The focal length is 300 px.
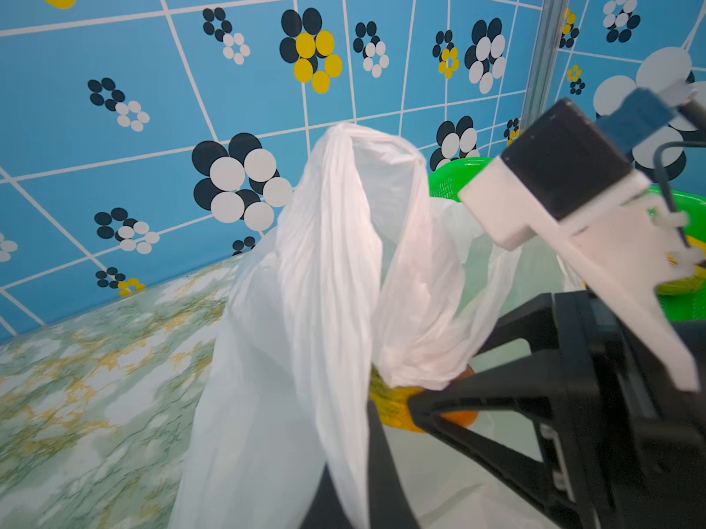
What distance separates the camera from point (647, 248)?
9.9 centimetres

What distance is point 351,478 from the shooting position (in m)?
0.07

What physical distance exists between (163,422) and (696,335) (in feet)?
1.33

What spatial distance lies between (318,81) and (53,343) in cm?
53.8

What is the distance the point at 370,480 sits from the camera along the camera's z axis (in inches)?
2.63

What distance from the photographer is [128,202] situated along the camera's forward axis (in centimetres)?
45.4

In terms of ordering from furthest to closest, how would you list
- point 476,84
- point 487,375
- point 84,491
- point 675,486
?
point 476,84
point 84,491
point 487,375
point 675,486

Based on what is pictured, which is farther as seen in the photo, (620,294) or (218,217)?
(218,217)

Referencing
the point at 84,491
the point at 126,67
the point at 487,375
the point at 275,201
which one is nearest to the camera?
the point at 487,375

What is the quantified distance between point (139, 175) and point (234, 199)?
0.454ft

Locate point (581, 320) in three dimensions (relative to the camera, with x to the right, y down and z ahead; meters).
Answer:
(0.091, 0.021, 0.118)

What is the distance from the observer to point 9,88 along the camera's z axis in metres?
0.34

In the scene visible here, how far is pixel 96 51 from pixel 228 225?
273mm

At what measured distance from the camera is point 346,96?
20.69 inches

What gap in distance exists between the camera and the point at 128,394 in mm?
353

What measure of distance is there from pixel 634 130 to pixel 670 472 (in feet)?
0.30

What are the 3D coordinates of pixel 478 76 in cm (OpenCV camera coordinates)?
(27.8, -39.2, 63.1)

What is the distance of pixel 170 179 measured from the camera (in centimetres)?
46.5

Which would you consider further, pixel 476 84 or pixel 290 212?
pixel 476 84

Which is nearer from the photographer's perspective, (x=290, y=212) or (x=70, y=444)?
(x=290, y=212)

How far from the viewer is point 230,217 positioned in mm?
536

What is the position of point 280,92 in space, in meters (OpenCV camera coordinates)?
(-0.119, -0.268, 0.476)

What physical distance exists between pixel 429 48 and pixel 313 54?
0.24 m
